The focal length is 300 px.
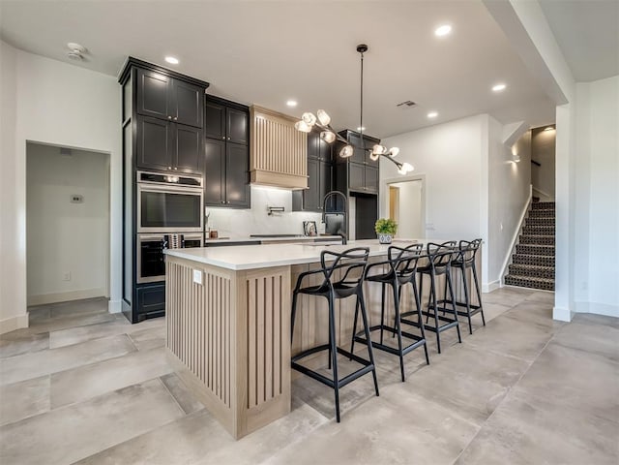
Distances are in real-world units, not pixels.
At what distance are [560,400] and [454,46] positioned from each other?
333 cm

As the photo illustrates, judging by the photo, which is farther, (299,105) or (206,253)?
(299,105)

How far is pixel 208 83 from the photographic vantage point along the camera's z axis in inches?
159

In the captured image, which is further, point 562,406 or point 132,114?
point 132,114

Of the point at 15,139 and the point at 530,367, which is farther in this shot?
the point at 15,139

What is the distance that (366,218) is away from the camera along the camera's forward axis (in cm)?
680

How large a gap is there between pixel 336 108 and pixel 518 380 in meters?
4.31

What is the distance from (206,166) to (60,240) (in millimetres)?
2400

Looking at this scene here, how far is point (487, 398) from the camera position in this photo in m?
1.99

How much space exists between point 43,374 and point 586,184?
637 centimetres

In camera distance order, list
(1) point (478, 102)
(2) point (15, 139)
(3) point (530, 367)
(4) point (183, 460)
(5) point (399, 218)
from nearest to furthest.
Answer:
(4) point (183, 460) < (3) point (530, 367) < (2) point (15, 139) < (1) point (478, 102) < (5) point (399, 218)

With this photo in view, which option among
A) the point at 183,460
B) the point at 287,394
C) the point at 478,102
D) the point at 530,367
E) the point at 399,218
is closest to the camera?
the point at 183,460

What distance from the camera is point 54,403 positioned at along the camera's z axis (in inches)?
76.3

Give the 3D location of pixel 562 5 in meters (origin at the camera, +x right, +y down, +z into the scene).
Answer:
(2.22, -1.99, 2.63)

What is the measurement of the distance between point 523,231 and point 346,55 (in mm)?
6061

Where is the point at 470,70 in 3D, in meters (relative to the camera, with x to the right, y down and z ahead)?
(1.99, -2.00, 3.71)

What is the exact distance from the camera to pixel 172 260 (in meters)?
2.38

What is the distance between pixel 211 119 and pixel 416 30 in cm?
299

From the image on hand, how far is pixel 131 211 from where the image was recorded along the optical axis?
11.8ft

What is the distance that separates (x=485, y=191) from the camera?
5188mm

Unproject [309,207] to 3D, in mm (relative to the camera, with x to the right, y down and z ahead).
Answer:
(9, -479, 5828)

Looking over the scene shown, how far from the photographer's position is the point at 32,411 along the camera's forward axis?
6.10 ft

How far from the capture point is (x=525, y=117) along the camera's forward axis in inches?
214
